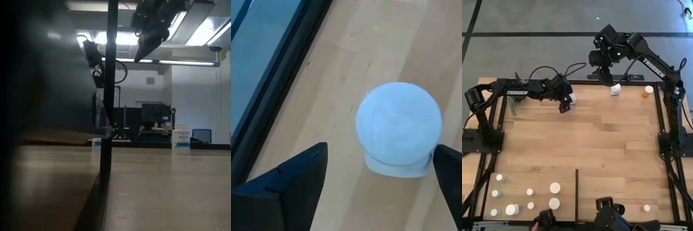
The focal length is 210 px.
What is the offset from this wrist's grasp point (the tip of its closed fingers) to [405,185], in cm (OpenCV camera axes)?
(2.8, 3.6, 5.4)

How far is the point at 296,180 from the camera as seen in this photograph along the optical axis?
0.070m

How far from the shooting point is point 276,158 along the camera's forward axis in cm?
20.1

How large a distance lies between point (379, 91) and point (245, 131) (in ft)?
0.499

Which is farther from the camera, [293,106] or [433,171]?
[293,106]

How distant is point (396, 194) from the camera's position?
0.533ft

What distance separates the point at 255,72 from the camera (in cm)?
129.6

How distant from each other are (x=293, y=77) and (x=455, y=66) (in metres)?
0.154

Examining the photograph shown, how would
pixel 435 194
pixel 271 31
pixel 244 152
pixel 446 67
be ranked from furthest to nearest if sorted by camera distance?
pixel 271 31 → pixel 244 152 → pixel 446 67 → pixel 435 194

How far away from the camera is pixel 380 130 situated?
94 millimetres

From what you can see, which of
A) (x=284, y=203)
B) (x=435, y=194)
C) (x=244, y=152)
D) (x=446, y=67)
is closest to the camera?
(x=284, y=203)

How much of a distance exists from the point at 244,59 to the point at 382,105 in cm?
146.0

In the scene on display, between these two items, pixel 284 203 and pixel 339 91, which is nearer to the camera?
pixel 284 203

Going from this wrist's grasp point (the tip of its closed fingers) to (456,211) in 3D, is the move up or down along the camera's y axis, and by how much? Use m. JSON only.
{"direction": "down", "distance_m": 0.020}

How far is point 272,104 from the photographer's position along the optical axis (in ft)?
0.679

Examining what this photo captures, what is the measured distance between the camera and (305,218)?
3.12 inches

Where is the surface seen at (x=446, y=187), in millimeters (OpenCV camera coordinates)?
(44, 32, 88)

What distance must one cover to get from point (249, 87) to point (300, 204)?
4.393 feet

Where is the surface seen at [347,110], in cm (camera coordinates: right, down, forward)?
(0.1, -0.5, 19.3)

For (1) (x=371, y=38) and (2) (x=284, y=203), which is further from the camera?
(1) (x=371, y=38)

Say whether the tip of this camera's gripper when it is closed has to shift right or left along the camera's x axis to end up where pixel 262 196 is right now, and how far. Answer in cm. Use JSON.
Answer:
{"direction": "left", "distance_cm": 4.1}

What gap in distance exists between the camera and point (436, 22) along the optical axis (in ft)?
0.622

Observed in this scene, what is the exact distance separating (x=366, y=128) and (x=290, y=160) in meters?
0.036

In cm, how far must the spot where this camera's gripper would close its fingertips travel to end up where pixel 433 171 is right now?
7.5

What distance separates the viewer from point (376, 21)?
20.8cm

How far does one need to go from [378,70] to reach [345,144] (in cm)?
7.5

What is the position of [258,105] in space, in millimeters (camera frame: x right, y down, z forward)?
(-83, -9, 204)
